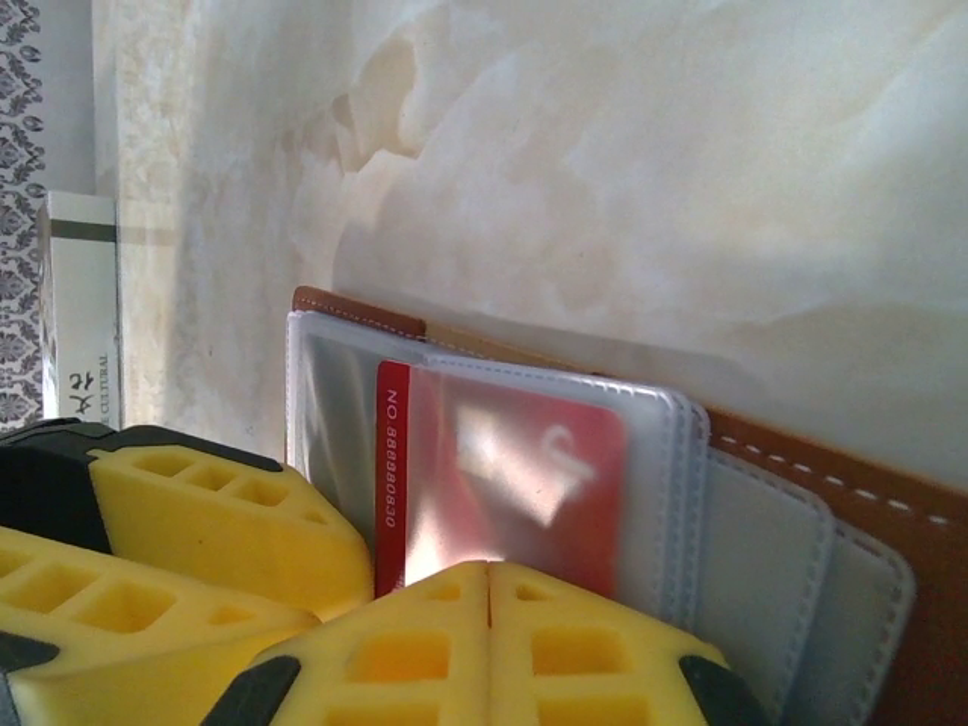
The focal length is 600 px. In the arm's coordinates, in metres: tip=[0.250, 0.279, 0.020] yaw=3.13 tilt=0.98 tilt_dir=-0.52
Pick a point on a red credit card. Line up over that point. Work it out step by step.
Red credit card: at (515, 469)
Where the gripper would land: (542, 576)
Offset right in the picture ≈ 0.003 m
Offset up in the picture ≈ 0.020 m
Picture right, in the arm's axes = (cos(yaw), sin(yaw)) = (cos(3.13), sin(3.13)) = (-1.000, 0.012)
Picture up, in the arm's axes = (-sin(yaw), cos(yaw)) = (-0.012, -1.000)
Move = offset right * picture right + offset up * picture up = 0.003 * (-1.000, 0.012) + 0.020 * (-0.012, -1.000) = (-0.003, -0.020) m
Target = tip + move = (0.250, 0.279) + (-0.003, -0.020) = (0.247, 0.259) m
Length of the move = sqrt((-0.003)^2 + (-0.020)^2) = 0.02022 m
Already lined up (within 0.02 m)? 0.02022 >= 0.02, so no
